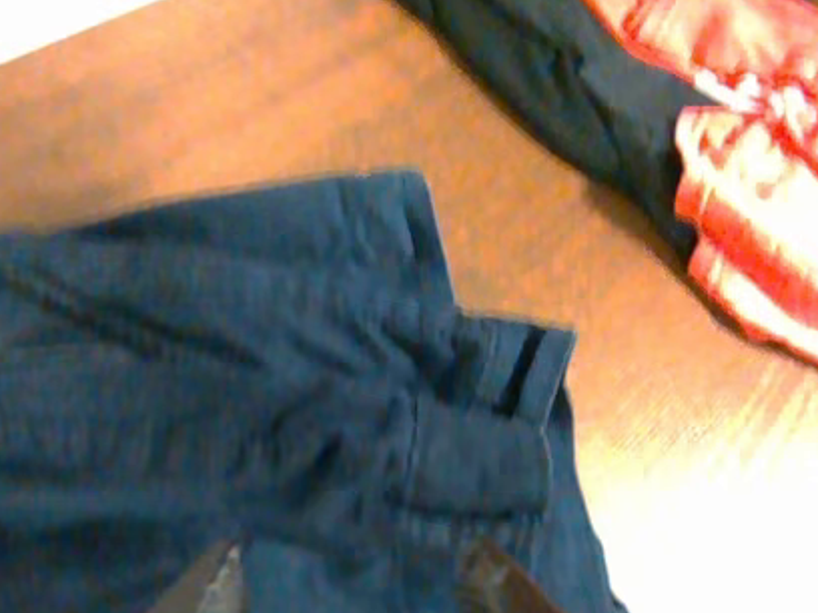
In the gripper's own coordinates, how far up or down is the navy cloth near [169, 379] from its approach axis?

0.045 m down.

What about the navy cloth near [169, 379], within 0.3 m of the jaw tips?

Yes.

